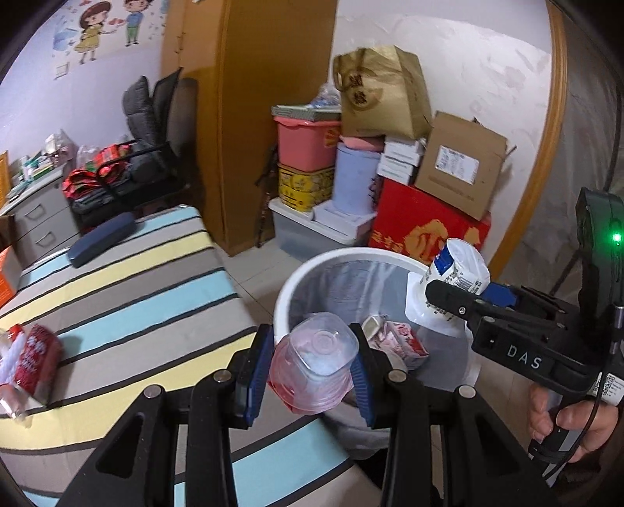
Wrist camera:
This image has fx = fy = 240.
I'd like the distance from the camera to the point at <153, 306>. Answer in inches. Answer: 9.2 in
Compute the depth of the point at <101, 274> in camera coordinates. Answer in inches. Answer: 10.0 in
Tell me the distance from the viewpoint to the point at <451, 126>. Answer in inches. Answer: 19.8 in
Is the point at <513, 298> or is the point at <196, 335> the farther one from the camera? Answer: The point at <196, 335>
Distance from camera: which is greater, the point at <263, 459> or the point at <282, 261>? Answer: The point at <282, 261>
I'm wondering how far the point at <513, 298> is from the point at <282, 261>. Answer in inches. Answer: 39.1 in
